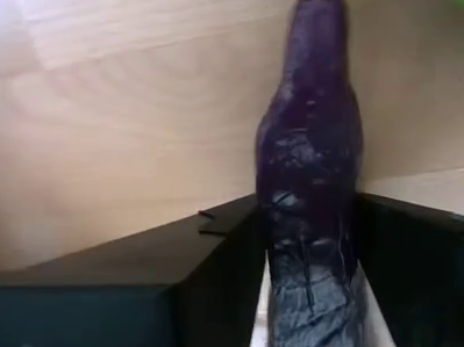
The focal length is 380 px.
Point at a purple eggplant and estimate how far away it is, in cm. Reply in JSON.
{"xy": [309, 154], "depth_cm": 8.6}
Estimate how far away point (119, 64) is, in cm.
10.1
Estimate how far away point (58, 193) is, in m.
0.12
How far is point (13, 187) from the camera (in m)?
0.12
